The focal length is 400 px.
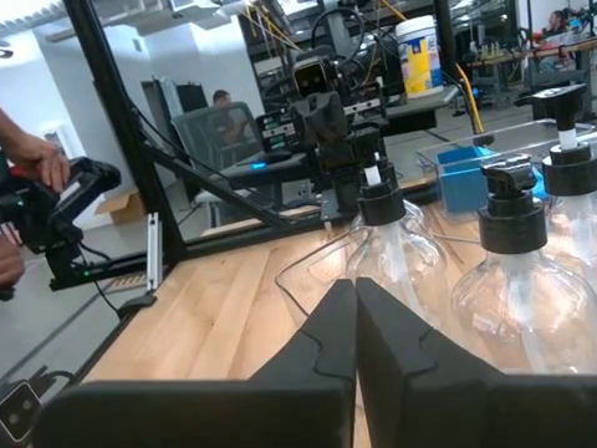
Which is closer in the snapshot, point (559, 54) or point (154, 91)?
point (559, 54)

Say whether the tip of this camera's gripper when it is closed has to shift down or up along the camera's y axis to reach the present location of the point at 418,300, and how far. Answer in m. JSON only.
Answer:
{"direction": "down", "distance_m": 0.032}

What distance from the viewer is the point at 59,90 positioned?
5256 millimetres

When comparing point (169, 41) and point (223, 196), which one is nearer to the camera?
point (223, 196)

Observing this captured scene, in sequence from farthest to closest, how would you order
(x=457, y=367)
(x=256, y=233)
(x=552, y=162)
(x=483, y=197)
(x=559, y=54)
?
(x=559, y=54) > (x=256, y=233) > (x=483, y=197) > (x=552, y=162) > (x=457, y=367)

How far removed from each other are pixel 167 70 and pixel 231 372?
6.234 metres

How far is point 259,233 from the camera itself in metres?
0.787

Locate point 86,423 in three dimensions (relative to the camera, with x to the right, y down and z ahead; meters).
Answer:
(-0.019, 0.018, 0.036)

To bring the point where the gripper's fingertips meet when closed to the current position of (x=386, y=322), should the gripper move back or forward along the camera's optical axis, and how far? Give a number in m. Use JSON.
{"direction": "back", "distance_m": 0.031}

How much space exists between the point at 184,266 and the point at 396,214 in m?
0.596

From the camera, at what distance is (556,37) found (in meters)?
4.808

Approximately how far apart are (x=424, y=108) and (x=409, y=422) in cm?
102.5

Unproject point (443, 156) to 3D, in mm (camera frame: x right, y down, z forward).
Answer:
(256, -119, 698)

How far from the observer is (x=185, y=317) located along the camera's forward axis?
0.571 m

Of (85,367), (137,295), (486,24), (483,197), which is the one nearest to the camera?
(85,367)

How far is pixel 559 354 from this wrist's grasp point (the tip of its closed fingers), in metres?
0.140

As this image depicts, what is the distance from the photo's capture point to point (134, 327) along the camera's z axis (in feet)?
1.927

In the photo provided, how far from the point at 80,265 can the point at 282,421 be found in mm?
934

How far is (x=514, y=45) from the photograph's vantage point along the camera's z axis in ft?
17.489

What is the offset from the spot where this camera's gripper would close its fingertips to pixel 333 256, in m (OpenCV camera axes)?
(0.040, 0.032, 0.515)

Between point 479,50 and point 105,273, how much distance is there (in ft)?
20.074

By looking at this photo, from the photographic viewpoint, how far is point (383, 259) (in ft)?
0.882

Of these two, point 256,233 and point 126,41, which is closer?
point 256,233

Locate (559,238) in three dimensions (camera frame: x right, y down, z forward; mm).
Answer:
(157, 9, 233)

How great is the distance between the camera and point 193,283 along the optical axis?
685 millimetres

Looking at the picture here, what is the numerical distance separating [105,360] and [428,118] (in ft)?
2.848

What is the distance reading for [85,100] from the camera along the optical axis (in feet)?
18.160
